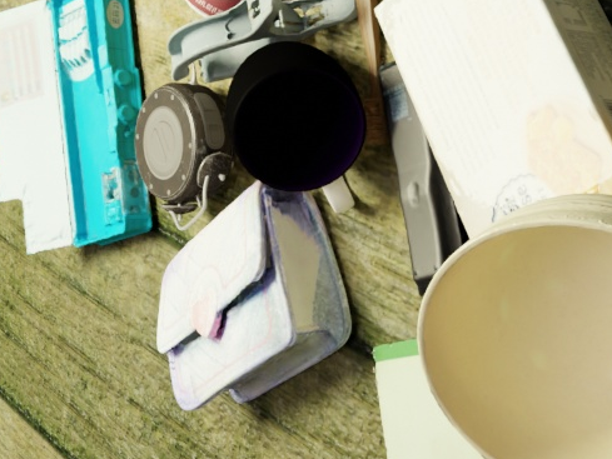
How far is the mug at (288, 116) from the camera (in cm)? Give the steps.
Edge pixels: (295, 42), (295, 191)
Real size across the line of sight ≈ 9.8 cm
Size in pixels = 191 - 42 = 149 px
Focal length ≈ 1150 px
Distance from the camera = focal length × real size / size in pixels = 1150 × 9.8 / 149 = 75.6 cm
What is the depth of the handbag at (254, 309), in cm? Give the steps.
Edge pixels: (254, 184), (254, 399)
Real size across the line of sight ≈ 15.2 cm
Size in pixels = 399 - 184 = 215 px
Distance from the camera = focal length × real size / size in pixels = 1150 × 15.2 / 215 = 81.3 cm
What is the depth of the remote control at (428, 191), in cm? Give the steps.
Edge pixels: (387, 64), (424, 293)
Real size across the line of sight ≈ 14.3 cm
Size in pixels = √((424 - 387)² + (293 - 64)²) = 232 px
Distance from the camera = focal length × real size / size in pixels = 1150 × 14.3 / 232 = 70.9 cm
